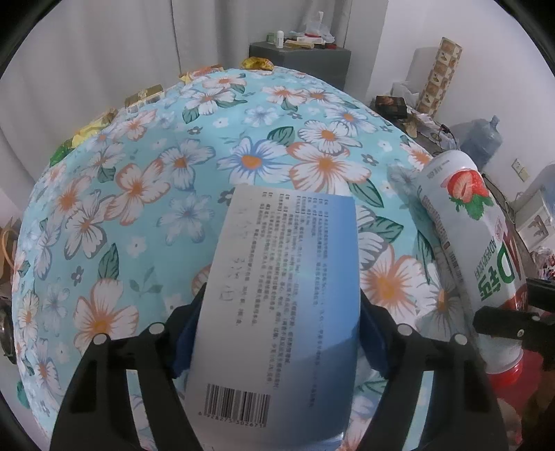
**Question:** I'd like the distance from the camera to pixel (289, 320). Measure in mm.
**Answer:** Its depth is about 86mm.

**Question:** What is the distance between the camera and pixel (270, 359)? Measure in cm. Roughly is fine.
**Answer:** The camera is 8cm from pixel (270, 359).

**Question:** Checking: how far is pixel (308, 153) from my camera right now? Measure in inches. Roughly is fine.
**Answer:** It's about 7in away.

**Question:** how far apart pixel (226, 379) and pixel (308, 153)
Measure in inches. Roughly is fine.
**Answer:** Somewhere around 7in.

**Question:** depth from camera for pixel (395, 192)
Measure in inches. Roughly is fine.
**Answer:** It's roughly 7in from the lens.

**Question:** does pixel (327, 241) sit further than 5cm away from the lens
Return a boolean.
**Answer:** True

